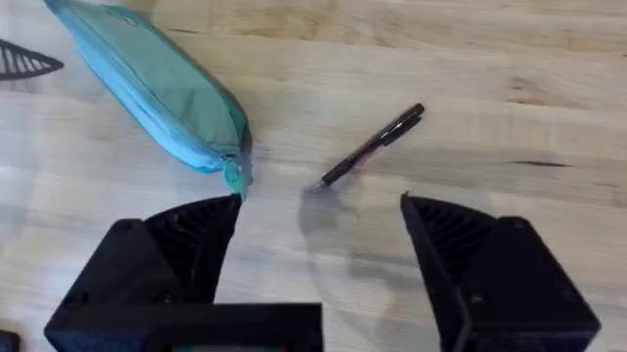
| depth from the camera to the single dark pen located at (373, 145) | 371mm |
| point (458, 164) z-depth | 367mm |
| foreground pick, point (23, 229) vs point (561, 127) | point (561, 127) |
